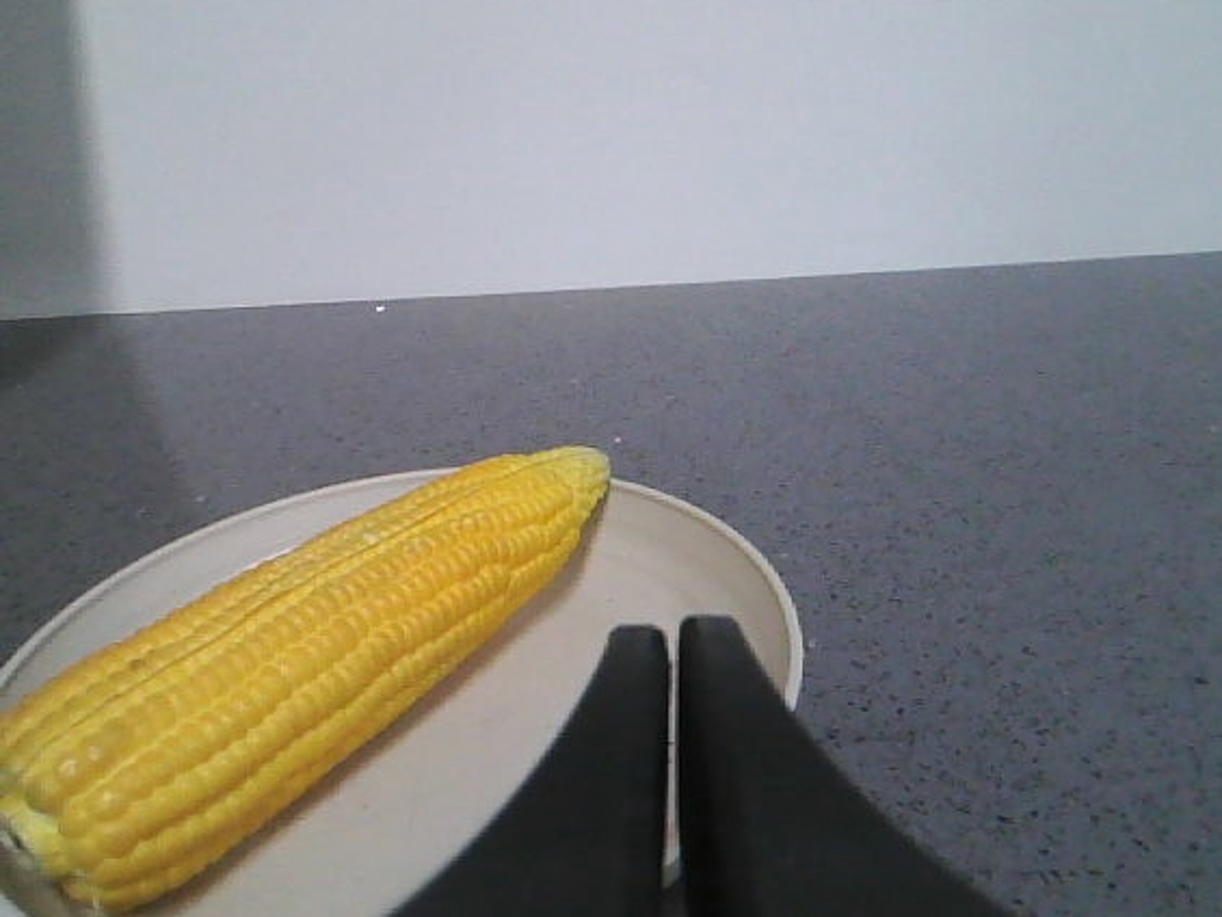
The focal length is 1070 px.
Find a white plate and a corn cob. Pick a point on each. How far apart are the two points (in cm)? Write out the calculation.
White plate: pixel (357, 846), depth: about 23.2 cm
Corn cob: pixel (189, 729), depth: about 21.8 cm
Difference across the image: about 4.2 cm
Depth difference = 23.2 - 21.8 = 1.4 cm
Total distance = sqrt(difference across the image^2 + depth difference^2) = sqrt(4.2^2 + 1.4^2) = 4.4 cm
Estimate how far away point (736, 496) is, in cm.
38.2
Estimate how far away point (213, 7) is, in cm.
58.6
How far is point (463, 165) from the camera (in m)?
0.625
